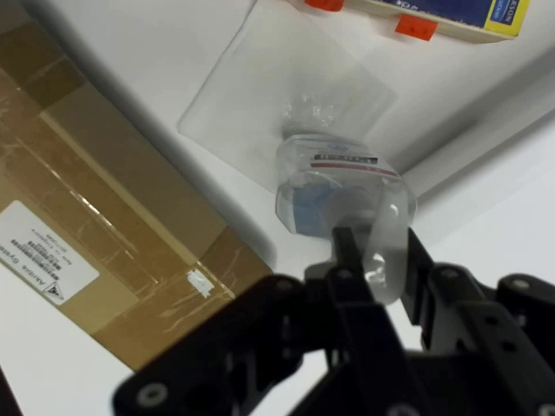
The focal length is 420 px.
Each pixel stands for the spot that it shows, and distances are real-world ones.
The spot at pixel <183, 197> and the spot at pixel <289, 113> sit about 10.4 cm from each other.
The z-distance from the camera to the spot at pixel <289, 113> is 33.1 cm.
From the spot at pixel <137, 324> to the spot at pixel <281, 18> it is 25.7 cm.
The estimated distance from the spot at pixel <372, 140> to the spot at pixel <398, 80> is 4.9 cm.
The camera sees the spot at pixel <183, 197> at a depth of 31.4 cm.
